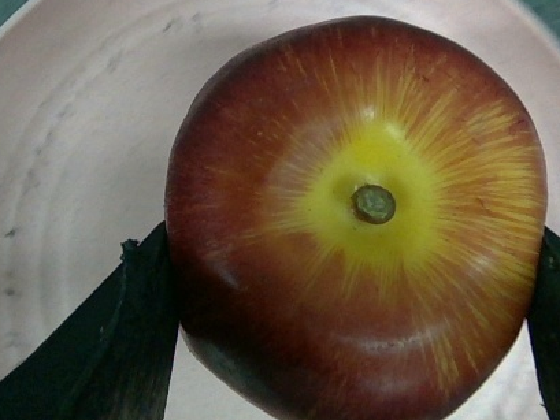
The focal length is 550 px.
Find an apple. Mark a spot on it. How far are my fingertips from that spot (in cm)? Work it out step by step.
Where the fingertips would meet: pixel (348, 241), depth ≈ 10.2 cm
Apple: pixel (356, 199), depth ≈ 8.5 cm
Ahead = object depth - fingertip depth = 8.5 - 10.2 = -1.7 cm
Right of the fingertips ≈ 0.0 cm
Down from the fingertips ≈ -1.0 cm
Total distance = √(ahead² + right² + down²) = √((-1.7)² + 0.0² + (-1.0)²) = 2.0 cm
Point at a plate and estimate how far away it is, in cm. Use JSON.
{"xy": [40, 167], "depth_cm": 17.0}
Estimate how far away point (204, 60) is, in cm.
18.7
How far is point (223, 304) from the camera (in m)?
0.086
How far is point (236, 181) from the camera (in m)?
0.087
